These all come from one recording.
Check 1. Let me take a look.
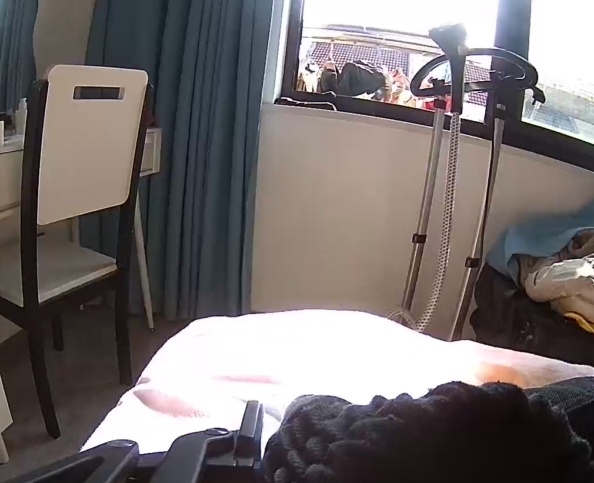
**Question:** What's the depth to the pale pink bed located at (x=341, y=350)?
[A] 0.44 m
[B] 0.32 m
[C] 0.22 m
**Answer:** B

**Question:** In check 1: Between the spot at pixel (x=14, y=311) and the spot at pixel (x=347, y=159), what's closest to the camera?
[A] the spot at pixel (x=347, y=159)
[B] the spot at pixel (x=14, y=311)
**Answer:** B

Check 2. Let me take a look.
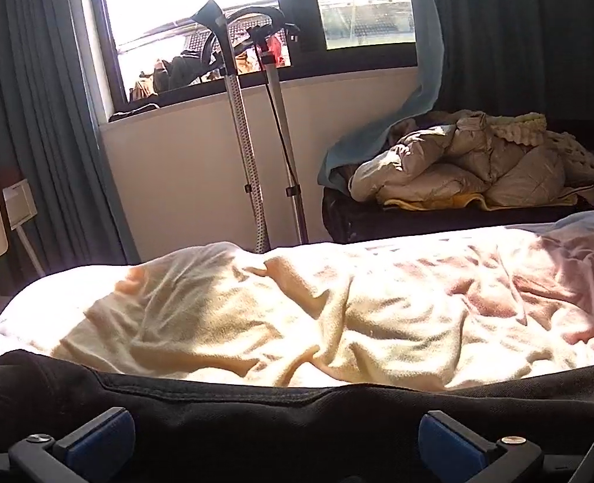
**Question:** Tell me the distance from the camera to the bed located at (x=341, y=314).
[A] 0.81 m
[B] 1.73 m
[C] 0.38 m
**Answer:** C

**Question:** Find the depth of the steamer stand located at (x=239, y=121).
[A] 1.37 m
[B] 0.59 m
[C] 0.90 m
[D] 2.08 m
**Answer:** A

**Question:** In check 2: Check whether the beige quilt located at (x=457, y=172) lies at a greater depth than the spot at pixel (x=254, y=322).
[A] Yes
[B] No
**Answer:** A

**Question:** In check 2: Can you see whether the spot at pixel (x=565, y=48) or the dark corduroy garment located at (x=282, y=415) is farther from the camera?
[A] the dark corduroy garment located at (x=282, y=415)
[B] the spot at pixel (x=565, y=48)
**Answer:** B

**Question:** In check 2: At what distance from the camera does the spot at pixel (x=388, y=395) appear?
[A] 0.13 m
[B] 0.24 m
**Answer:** B

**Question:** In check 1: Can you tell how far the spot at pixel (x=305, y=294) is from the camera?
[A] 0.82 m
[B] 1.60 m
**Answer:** B

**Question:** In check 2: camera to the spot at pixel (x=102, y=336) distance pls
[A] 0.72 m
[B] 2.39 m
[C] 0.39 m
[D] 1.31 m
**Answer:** C

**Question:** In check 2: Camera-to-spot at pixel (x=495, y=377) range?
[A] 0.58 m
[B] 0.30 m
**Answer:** B

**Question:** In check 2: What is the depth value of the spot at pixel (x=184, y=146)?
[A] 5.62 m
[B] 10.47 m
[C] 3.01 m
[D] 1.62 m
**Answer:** D

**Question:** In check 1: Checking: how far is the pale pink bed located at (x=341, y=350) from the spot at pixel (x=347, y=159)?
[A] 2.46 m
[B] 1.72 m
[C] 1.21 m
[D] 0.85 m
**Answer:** C

